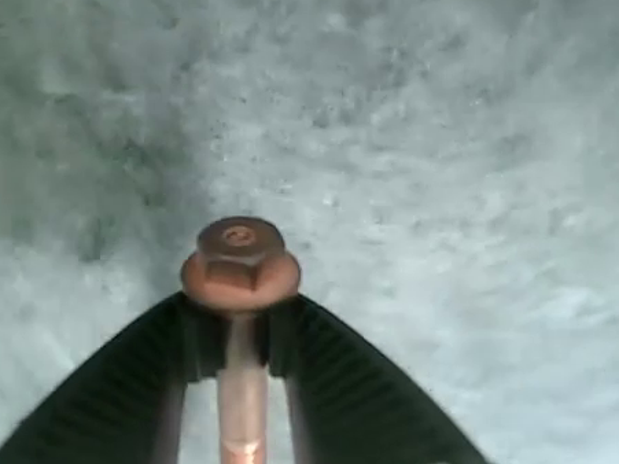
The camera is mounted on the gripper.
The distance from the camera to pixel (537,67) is fourteen centimetres.
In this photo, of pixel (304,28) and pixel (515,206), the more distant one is pixel (515,206).
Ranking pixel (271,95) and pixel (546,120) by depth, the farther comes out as pixel (546,120).
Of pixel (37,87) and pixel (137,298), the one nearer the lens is pixel (37,87).
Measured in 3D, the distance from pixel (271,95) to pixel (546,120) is seven centimetres.
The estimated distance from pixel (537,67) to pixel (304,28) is six centimetres.
